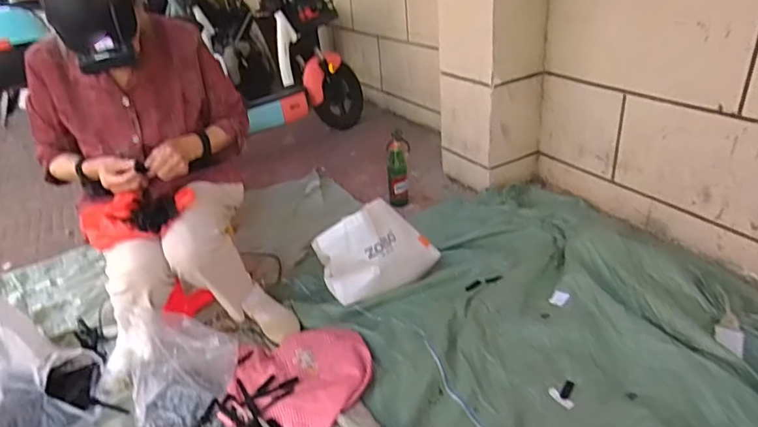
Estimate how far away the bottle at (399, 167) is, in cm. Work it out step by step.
Opposite edges: (397, 128), (397, 207)
Real size ≈ 29.1 cm
Size in the image = 207 − 128 = 79 px
Focal length ≈ 510 px
Distance from the camera = focal length × real size / size in the image = 510 × 29.1 / 79 = 187.9 cm
